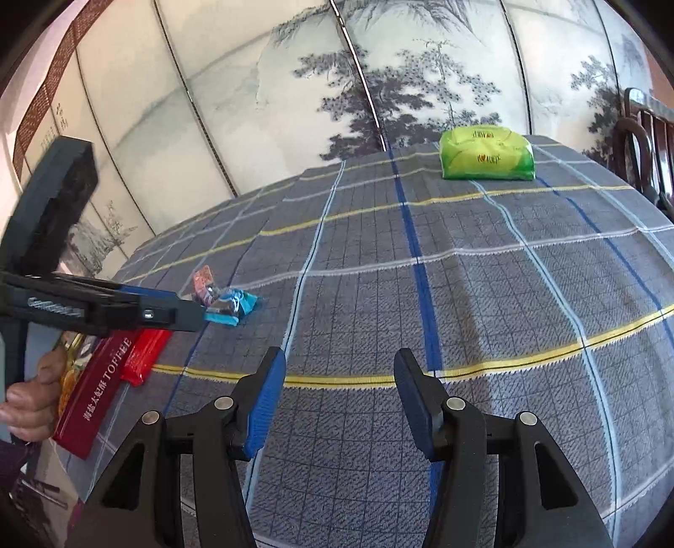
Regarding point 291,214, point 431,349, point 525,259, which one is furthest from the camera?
point 291,214

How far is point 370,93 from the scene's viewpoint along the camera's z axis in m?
0.527

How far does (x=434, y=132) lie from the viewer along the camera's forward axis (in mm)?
586

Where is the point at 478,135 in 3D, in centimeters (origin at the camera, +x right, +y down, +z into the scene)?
(19.6, -21.0, 27.8)

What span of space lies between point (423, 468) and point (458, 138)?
1.204ft

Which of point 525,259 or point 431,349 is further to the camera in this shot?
point 525,259

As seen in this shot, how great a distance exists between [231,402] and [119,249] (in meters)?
1.634

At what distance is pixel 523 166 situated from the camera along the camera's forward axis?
24.7 centimetres

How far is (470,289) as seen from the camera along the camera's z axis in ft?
0.562

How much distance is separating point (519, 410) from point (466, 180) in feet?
0.979

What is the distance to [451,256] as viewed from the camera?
0.204 metres

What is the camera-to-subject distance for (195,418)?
0.208 feet

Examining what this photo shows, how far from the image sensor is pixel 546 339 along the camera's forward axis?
0.393 feet

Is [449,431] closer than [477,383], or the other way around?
[449,431]

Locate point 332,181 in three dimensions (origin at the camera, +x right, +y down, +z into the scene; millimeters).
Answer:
(-10, -192, 449)

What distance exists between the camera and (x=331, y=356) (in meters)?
0.170

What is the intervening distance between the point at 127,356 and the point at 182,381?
12.5cm

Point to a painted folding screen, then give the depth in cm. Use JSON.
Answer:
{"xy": [295, 84], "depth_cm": 52.8}
